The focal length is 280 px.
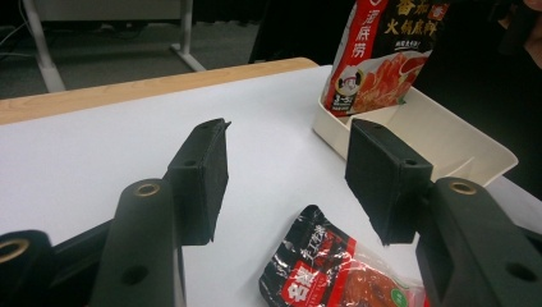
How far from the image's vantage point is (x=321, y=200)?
33.7 centimetres

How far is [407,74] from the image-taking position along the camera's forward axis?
1.311ft

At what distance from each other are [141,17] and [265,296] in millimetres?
1804

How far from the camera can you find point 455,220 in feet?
0.20

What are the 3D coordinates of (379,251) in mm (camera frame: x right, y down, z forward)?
(118, 107, 302)

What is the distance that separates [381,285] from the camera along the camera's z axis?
0.25 meters

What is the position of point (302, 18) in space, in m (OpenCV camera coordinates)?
(0.166, -0.719, 1.472)

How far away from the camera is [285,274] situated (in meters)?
0.24

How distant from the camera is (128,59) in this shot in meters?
1.70

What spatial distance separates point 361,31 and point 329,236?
0.24 metres

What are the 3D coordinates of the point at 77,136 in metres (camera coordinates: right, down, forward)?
(-0.220, -0.020, 0.312)

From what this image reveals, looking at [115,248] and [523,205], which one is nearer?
[115,248]

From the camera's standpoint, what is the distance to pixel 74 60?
155.0 cm

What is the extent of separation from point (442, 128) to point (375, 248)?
21.9cm

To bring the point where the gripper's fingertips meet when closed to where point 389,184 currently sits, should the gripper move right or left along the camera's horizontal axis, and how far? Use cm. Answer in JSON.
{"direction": "right", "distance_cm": 3.0}

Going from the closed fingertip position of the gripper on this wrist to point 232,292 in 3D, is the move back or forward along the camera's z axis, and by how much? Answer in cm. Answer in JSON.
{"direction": "forward", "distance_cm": 12.6}

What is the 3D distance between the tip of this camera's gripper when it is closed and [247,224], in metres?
0.20

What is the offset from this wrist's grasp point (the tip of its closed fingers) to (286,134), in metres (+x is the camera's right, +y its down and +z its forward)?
(0.019, -0.023, 0.308)

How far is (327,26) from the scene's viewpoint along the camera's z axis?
4.510 ft

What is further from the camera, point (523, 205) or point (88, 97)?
point (523, 205)

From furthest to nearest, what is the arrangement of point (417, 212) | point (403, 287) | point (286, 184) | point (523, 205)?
point (523, 205) → point (286, 184) → point (403, 287) → point (417, 212)

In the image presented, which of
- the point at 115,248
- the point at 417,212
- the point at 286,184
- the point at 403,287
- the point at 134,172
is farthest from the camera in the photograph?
the point at 286,184

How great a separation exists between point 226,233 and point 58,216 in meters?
0.15

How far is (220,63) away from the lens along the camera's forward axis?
195.2 centimetres

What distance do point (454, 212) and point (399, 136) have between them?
425 mm

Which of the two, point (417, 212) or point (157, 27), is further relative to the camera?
point (157, 27)

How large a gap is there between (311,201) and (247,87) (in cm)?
24.9
